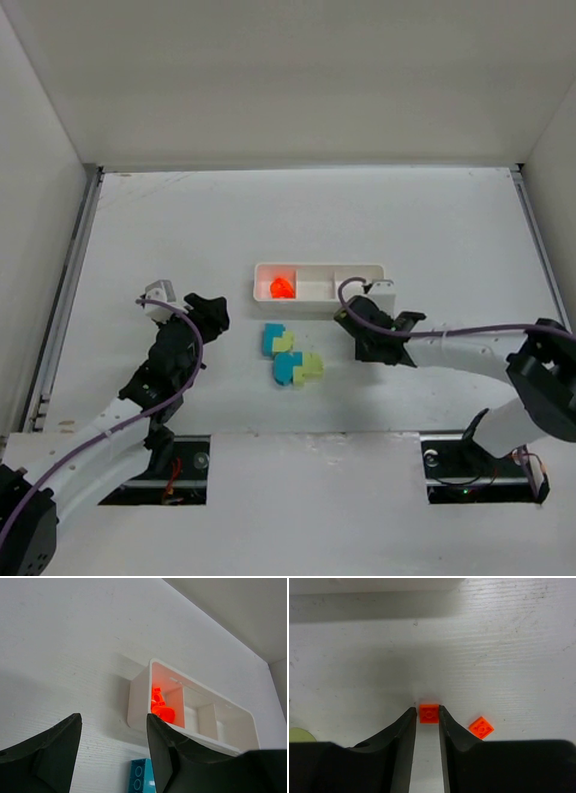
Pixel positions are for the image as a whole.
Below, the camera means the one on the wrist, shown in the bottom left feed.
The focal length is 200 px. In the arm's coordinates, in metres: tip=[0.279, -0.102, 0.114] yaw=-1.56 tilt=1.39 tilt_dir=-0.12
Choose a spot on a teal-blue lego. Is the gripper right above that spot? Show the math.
Teal-blue lego: at (139, 791)
Spot straight below the gripper: (66, 745)
Error right in the picture ≈ 0.090 m
Error up in the picture ≈ -0.049 m
Picture right, in the arm's axes = (cos(yaw), sin(yaw)) = (cos(-1.56), sin(-1.56)) = (0.011, -1.000)
Picture up, in the arm's axes = (-sin(yaw), cos(yaw)) = (1.000, 0.011)
Move = error right × picture right + error up × picture up = 0.090 × (0.011, -1.000) + (-0.049) × (1.000, 0.011) = (-0.048, -0.091) m
Target = tip + move = (0.279, -0.102) + (-0.048, -0.091) = (0.231, -0.193) m
Length of the move = √((-0.048)² + (-0.091)²) = 0.103 m
Lined up (within 0.02 m)? 0.103 ≥ 0.02, so no
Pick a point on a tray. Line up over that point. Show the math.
Tray: at (139, 698)
Spot straight below the gripper: (66, 745)
Error right in the picture ≈ 0.080 m
Error up in the picture ≈ 0.066 m
Picture right, in the arm's axes = (cos(yaw), sin(yaw)) = (cos(-1.56), sin(-1.56)) = (0.011, -1.000)
Picture up, in the arm's axes = (-sin(yaw), cos(yaw)) = (1.000, 0.011)
Move = error right × picture right + error up × picture up = 0.080 × (0.011, -1.000) + 0.066 × (1.000, 0.011) = (0.067, -0.079) m
Target = tip + move = (0.279, -0.102) + (0.067, -0.079) = (0.346, -0.181) m
Length of the move = √(0.067² + (-0.079)²) = 0.104 m
Lined up before moving (within 0.02 m)? 0.104 ≥ 0.02, so no
